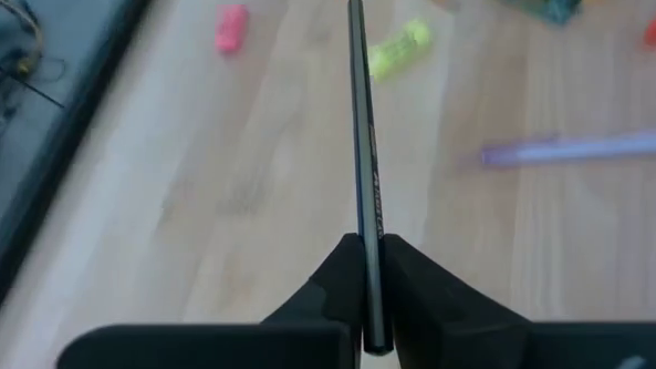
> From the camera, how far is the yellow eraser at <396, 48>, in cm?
Around 24.6 centimeters.
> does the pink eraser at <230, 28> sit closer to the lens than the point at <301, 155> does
No.
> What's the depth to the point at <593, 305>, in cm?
Around 16.2 centimeters.
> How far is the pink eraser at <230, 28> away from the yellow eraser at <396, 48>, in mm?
Around 149 millimeters.
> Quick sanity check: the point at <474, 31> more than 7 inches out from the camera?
Yes.
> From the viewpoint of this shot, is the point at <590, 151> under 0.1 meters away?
No.
